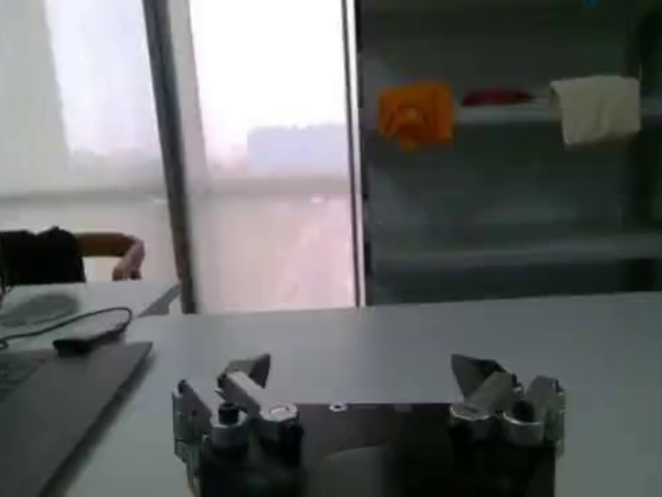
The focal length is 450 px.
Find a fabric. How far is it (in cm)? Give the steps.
Location: (596, 100)
Opposite edges: (561, 113), (639, 103)
Apparent size = √((639 - 561)² + (113 - 103)²) = 79 px
Actual size ≈ 19.2 cm
Distance = focal length × actual size / apparent size = 450 × 19.2 / 79 = 109.4 cm
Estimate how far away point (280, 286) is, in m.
1.797
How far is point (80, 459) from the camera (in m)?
0.328
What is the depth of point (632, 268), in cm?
149.0
